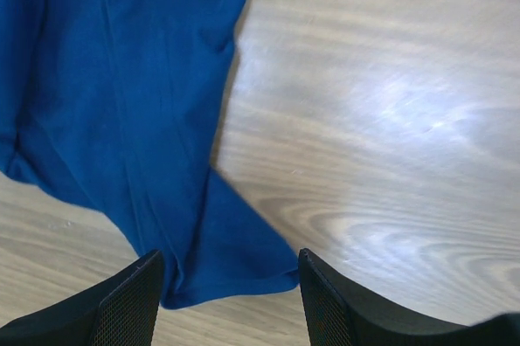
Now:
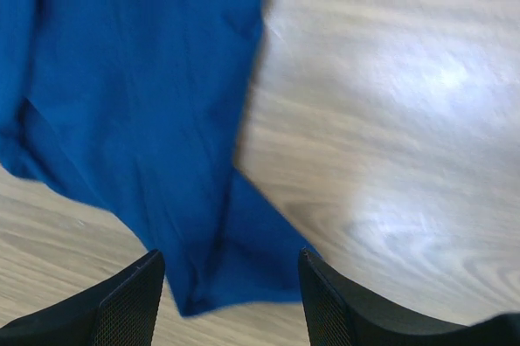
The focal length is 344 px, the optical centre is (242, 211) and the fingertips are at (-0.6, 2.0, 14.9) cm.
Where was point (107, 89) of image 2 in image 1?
[99, 97]
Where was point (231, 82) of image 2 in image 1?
[207, 91]
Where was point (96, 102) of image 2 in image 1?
[88, 109]
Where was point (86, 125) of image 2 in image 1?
[78, 129]
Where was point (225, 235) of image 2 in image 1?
[202, 230]
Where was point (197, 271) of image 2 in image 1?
[178, 265]
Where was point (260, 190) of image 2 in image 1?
[235, 188]
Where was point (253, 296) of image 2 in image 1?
[230, 288]
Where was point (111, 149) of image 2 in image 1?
[101, 152]
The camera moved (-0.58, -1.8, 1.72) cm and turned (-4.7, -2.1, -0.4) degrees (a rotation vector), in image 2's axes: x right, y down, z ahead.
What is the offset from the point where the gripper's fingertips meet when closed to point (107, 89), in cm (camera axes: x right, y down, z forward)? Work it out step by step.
Same point in image 1: (99, 97)
Lens distortion: small
Without the rotation = (99, 97) rotated by (4.7, 2.1, 0.4) degrees = (110, 66)
Disparity in y = 66 - 89 = -23 px
Pixels from centre = 66 - 211 = -145 px
Depth = (focal length · move down - pixels from centre · move ahead) / disparity = (344 · (-1.8) - (-145) · 1.72) / (-23) = (-619.2 - (-249.4)) / (-23) = -369.8 / (-23) = 16.1 cm
Right of the camera = (x - centre x) · depth / focal length = (107 - 242) · 16.1 / 344 = -6.3 cm
Down from the camera = (y - centre y) · depth / focal length = (89 - 211) · 16.1 / 344 = -5.7 cm
Offset = (right, down, depth) - fingertips = (-6.3, -5.7, 16.1) - (-0.6, 2.0, 14.9) = (-5.7, -7.7, 1.2) cm
Between the fingers? no
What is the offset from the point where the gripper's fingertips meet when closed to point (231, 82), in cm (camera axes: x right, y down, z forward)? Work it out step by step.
Same point in image 1: (207, 91)
Lens distortion: small
Without the rotation = (207, 91) rotated by (4.7, 2.1, 0.4) degrees = (220, 59)
Disparity in y = 59 - 82 = -23 px
Pixels from centre = 59 - 211 = -152 px
Depth = (focal length · move down - pixels from centre · move ahead) / disparity = (344 · (-1.8) - (-152) · 1.72) / (-23) = (-619.2 - (-261.44)) / (-23) = -357.76 / (-23) = 15.6 cm
Right of the camera = (x - centre x) · depth / focal length = (231 - 242) · 15.6 / 344 = -0.5 cm
Down from the camera = (y - centre y) · depth / focal length = (82 - 211) · 15.6 / 344 = -5.8 cm
Offset = (right, down, depth) - fingertips = (-0.5, -5.8, 15.6) - (-0.6, 2.0, 14.9) = (0.1, -7.8, 0.7) cm
Between the fingers? no
